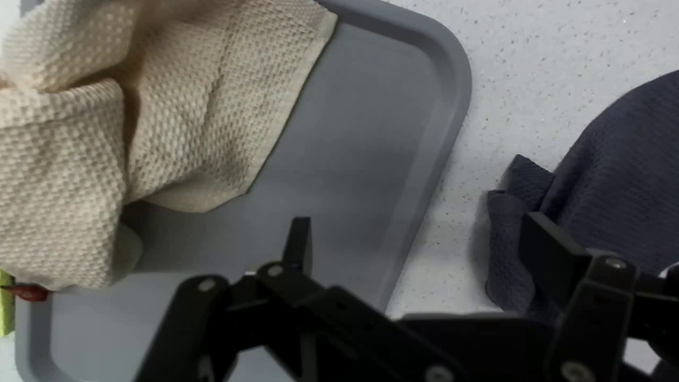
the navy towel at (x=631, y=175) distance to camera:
33.4cm
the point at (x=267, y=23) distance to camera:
26.6cm
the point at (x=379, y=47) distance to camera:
28.5cm
